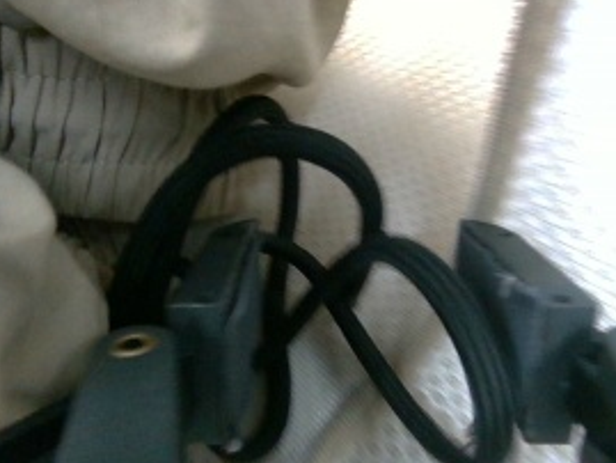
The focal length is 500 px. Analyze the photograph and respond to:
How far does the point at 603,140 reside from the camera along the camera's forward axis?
145mm

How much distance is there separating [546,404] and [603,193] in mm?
87

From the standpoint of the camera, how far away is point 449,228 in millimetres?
133

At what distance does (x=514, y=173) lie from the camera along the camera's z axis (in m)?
0.144

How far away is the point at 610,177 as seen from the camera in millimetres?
137

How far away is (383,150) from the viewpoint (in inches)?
6.25

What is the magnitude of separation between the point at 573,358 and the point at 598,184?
87 mm

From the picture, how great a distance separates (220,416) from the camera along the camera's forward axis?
7.1cm

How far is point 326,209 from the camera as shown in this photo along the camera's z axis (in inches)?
6.23

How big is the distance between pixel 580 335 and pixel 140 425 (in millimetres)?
58

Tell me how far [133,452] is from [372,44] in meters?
0.173

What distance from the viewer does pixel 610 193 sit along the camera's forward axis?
134mm

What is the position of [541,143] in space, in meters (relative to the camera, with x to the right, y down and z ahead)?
(0.071, -0.027, 0.149)

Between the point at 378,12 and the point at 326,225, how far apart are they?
100mm

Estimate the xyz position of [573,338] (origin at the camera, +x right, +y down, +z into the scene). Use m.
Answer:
(0.037, 0.015, 0.068)

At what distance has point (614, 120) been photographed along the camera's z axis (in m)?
0.148

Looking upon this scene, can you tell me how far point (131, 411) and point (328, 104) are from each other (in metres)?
0.140

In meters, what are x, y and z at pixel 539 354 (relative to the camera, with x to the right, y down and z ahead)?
(0.033, 0.017, 0.069)
